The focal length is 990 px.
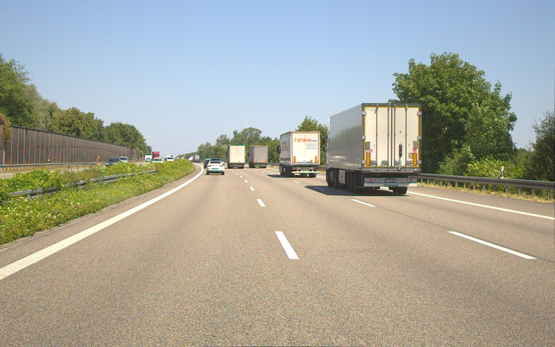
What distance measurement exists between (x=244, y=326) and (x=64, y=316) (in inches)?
70.4

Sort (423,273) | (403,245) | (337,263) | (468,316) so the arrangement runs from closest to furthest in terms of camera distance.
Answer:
(468,316) → (423,273) → (337,263) → (403,245)

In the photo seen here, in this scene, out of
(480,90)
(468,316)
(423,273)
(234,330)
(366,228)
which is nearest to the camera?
(234,330)

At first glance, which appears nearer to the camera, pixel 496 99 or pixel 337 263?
pixel 337 263

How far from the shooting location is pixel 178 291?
37.6 ft

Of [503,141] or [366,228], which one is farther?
[503,141]

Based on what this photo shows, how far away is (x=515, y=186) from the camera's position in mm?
45051

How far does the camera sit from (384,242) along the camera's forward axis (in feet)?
59.8

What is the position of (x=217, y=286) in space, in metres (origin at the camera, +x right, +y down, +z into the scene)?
(-0.70, 1.39, 11.93)

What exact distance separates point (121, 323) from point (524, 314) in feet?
13.1

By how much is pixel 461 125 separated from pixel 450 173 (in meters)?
12.3

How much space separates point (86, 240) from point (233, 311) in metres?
8.94

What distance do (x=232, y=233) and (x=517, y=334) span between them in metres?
12.0

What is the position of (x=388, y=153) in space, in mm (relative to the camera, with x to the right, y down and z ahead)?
(4758, -709, 41747)

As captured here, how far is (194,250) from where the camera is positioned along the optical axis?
1643cm

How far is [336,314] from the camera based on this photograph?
9.73 meters

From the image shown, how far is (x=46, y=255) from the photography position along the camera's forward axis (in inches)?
607

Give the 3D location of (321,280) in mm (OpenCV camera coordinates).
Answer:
(579, 1385, 12469)

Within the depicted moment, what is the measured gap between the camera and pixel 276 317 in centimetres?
958

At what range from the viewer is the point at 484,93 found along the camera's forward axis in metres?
68.4

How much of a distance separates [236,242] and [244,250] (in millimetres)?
1384

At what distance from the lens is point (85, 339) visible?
8285 mm
